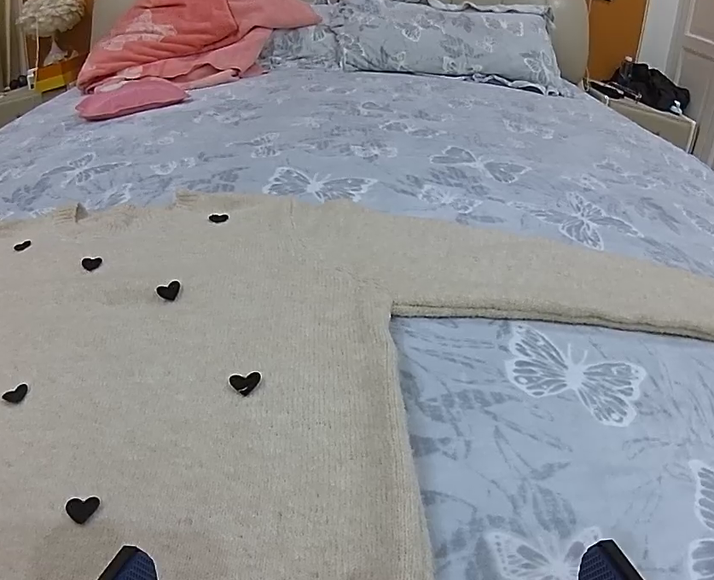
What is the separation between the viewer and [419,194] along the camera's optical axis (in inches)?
24.81

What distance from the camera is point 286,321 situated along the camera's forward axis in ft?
1.24

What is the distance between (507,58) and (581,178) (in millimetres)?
881

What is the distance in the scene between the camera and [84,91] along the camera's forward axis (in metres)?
1.33

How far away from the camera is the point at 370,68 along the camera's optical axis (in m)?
1.44

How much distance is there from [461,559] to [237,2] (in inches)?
65.41

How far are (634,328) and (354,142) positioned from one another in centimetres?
52.6

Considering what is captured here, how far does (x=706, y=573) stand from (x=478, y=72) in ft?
4.86

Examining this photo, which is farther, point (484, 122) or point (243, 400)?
point (484, 122)

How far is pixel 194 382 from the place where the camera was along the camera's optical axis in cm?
32.2

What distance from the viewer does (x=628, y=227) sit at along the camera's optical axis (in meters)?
0.62

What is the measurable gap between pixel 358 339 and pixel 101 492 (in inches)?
7.62

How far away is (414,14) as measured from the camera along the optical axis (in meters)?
1.51

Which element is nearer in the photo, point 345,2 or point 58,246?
point 58,246

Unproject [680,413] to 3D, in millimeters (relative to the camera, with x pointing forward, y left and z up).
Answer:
(332, -240, -80)

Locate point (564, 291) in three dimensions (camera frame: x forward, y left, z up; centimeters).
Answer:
(45.8, -18.7, 0.4)

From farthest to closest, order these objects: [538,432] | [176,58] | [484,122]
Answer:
[176,58], [484,122], [538,432]

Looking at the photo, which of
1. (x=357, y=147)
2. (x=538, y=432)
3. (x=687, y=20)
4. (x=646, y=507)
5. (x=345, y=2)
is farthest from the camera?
(x=687, y=20)

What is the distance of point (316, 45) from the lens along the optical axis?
1.47 metres

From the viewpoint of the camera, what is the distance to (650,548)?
236 mm

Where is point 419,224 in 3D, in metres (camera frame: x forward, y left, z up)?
(0.552, -0.064, 0.069)

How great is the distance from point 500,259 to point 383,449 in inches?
11.11

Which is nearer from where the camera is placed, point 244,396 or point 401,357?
point 244,396
